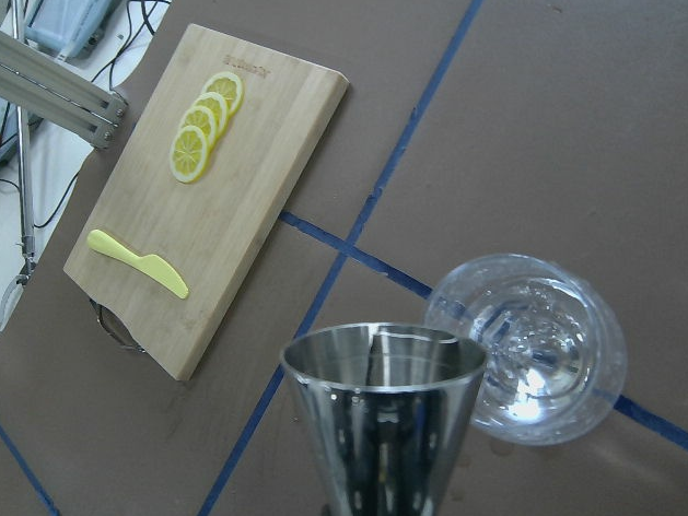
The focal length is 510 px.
### What is the direct line distance between the surface at x=679, y=465 and the surface at x=105, y=244?
(A) 555 mm
(B) 2578 mm
(C) 1196 mm
(D) 257 mm
(A)

### Tell me how far into the scene the surface at x=12, y=289 sits, measured from the camera.
(A) 446 mm
(B) 838 mm
(C) 2952 mm
(D) 1572 mm
(B)

### Estimate, in the real 3D scene, the distance from the surface at x=631, y=302 to the surface at x=555, y=131.
(A) 215 mm
(B) 89 mm
(C) 138 mm
(C)

### i need the depth for the surface at x=631, y=302
(A) 178 mm
(B) 94 mm
(C) 49 mm
(D) 337 mm
(D)

### What's the as-the-crow-flies distance from the surface at x=12, y=289 to the surface at x=191, y=359?
(A) 537 mm
(B) 1165 mm
(C) 2527 mm
(A)

### Depth of the surface at x=187, y=180 from the viewer?
(A) 314 mm
(B) 903 mm
(C) 1531 mm
(D) 533 mm
(D)

### hey which is further back, the surface at x=679, y=465 or the surface at x=555, y=131
(A) the surface at x=679, y=465
(B) the surface at x=555, y=131
(B)

